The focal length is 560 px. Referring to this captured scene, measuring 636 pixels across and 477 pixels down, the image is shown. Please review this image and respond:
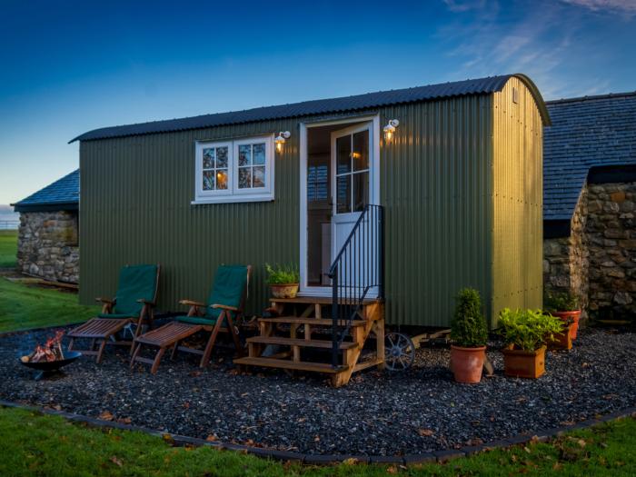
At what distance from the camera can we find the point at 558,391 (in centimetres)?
539

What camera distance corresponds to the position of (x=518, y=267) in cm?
698

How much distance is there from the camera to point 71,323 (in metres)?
9.91

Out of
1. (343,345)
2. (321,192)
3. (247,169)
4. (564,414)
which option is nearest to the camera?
(564,414)

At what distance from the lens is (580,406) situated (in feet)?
16.0

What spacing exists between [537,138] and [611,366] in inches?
128

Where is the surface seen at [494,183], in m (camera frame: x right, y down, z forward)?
(1.91, -0.60, 6.06)

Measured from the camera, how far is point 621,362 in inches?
269

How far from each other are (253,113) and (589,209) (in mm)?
6625

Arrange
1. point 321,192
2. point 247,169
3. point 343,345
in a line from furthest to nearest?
point 321,192, point 247,169, point 343,345

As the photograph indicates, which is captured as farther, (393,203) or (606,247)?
(606,247)

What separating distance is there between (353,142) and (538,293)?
3.64m

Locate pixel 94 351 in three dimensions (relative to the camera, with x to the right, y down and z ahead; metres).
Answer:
(-2.97, 1.49, 7.44)

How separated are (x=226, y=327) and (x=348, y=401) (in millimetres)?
2615

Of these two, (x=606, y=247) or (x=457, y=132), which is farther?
(x=606, y=247)

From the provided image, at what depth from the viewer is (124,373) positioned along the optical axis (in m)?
6.21

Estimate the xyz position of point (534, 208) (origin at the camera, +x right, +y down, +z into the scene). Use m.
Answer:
(3.06, -0.42, 7.93)

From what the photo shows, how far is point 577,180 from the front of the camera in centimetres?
992

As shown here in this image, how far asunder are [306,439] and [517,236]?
4181 mm

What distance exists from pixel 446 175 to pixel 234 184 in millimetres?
2872

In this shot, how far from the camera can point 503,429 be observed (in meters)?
4.20

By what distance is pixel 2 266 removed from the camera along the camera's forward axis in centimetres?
1659

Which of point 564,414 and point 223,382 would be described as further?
point 223,382
